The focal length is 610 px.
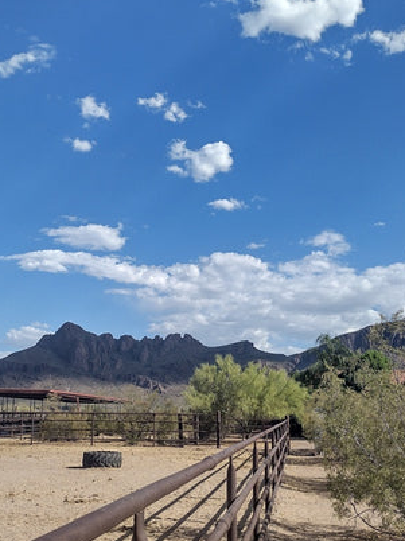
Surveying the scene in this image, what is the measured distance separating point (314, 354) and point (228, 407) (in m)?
28.5

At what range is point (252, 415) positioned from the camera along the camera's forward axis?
33896 mm

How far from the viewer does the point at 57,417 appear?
26.1 meters

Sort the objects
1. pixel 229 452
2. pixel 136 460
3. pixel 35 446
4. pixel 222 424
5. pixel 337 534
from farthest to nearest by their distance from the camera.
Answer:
1. pixel 222 424
2. pixel 35 446
3. pixel 136 460
4. pixel 337 534
5. pixel 229 452

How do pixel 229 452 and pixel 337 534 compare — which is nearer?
pixel 229 452

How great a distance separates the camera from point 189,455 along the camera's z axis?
19553mm

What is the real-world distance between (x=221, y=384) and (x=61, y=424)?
1160cm

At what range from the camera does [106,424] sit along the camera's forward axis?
89.9 feet

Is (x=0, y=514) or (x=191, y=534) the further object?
(x=0, y=514)

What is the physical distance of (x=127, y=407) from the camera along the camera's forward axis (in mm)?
30839

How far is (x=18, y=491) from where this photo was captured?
10.5 metres

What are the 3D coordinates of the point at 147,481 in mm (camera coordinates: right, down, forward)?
(-1125, 4320, 12235)

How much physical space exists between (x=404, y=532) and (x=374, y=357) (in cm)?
4511

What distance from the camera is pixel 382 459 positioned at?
20.8 feet

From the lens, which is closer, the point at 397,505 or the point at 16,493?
the point at 397,505

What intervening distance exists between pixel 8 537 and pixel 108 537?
1.15 metres

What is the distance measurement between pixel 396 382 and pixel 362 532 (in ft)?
6.87

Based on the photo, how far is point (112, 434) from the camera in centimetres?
2809

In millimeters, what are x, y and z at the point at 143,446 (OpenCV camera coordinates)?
(-2392, 7145, 24303)

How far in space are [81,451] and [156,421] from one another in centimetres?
416

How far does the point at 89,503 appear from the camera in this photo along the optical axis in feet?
30.1

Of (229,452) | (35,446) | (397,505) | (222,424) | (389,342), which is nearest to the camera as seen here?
(229,452)

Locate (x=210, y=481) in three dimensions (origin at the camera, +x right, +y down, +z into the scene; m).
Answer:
(0.16, 4.19, 11.89)
